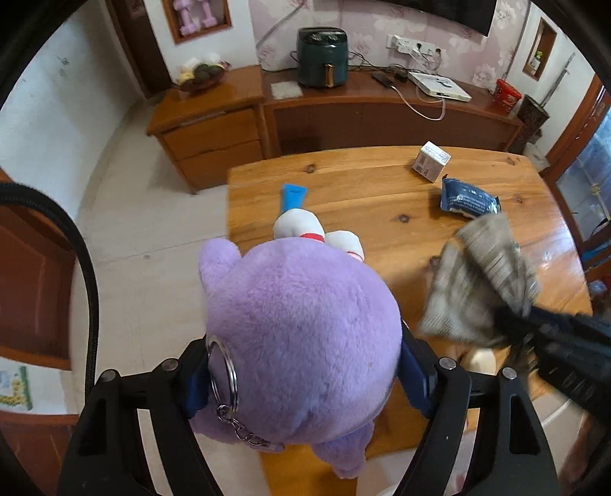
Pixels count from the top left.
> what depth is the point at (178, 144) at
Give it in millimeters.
787 millimeters
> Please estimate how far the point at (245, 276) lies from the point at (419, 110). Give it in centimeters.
118.3 centimeters
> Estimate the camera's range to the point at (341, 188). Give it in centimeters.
27.7 centimeters
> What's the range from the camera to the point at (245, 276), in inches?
3.5 inches
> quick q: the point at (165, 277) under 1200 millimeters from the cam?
yes
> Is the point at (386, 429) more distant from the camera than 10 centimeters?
yes
